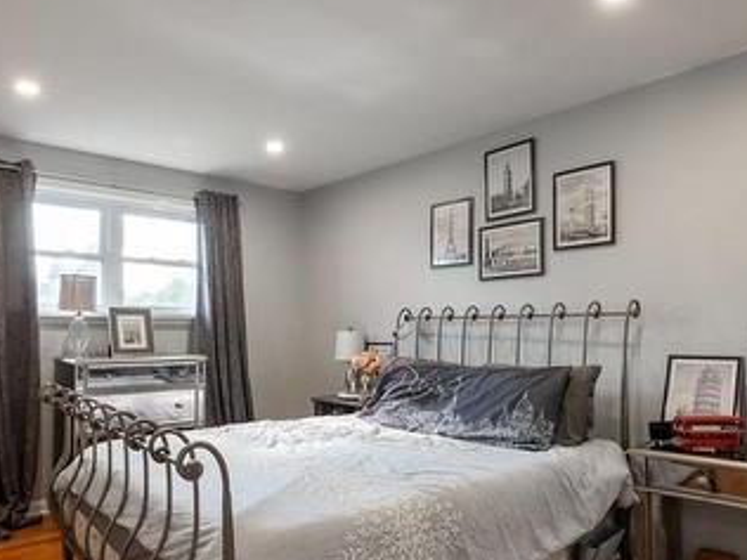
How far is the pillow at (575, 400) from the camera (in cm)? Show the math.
Edge pixels: (584, 365), (572, 445)
True size ≈ 37.7 cm
Size in pixels = √((584 − 572)² + (445 − 365)²) = 81 px
Focal length ≈ 570 px
Depth = focal length × true size ÷ size in pixels = 570 × 37.7 ÷ 81 = 265.3 cm
